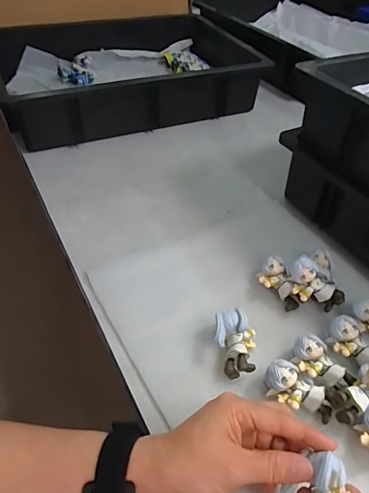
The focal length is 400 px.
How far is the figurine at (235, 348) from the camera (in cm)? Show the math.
Edge pixels: (227, 309), (245, 373)
Actual size ≈ 6.2 cm
Apparent size = √((245 − 227)² + (373 − 309)²) = 66 px
Depth = focal length × actual size ÷ apparent size = 400 × 6.2 ÷ 66 = 37.6 cm
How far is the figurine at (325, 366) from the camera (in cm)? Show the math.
Edge pixels: (297, 338), (342, 391)
Actual size ≈ 6.3 cm
Apparent size = √((342 − 297)² + (391 − 338)²) = 70 px
Depth = focal length × actual size ÷ apparent size = 400 × 6.3 ÷ 70 = 36.0 cm
